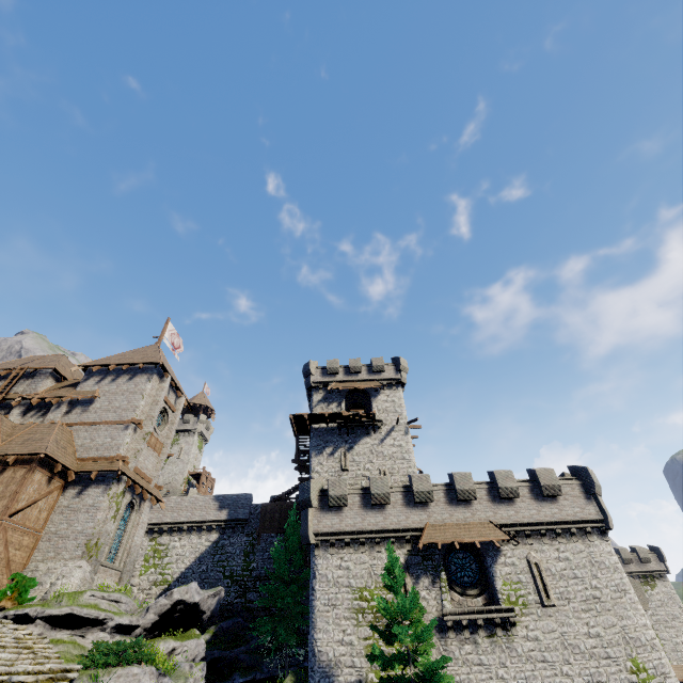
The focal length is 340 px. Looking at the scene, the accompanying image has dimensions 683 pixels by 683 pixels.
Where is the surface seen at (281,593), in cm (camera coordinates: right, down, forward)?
(-468, 1957, 2648)

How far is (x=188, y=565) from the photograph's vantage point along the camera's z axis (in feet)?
110

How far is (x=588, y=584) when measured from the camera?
68.7ft

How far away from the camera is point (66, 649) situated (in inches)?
647

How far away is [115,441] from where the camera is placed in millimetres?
24469

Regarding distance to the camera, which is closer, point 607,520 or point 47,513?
point 47,513

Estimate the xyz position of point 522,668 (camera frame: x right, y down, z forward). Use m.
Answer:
(9.83, 17.78, 18.56)

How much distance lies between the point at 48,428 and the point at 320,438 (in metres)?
21.0

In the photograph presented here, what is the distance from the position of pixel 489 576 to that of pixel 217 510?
27.0 metres

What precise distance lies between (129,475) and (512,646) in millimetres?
25832

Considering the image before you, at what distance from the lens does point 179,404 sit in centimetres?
3153

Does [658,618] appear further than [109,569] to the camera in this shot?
Yes

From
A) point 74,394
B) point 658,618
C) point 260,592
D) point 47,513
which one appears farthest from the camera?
point 658,618

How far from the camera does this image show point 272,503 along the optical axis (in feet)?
121

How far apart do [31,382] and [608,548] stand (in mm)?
44236

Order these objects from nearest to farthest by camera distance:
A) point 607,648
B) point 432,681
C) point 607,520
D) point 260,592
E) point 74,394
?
point 432,681, point 607,648, point 607,520, point 74,394, point 260,592

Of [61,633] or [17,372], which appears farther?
[17,372]

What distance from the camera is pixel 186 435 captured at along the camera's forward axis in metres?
67.3

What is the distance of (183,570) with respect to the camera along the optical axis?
33125mm

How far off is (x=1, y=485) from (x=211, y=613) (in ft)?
52.0

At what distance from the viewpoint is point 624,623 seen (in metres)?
19.7

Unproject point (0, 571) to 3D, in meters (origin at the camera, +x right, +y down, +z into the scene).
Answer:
(-17.93, 12.09, 17.95)

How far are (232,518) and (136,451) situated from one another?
15.3m
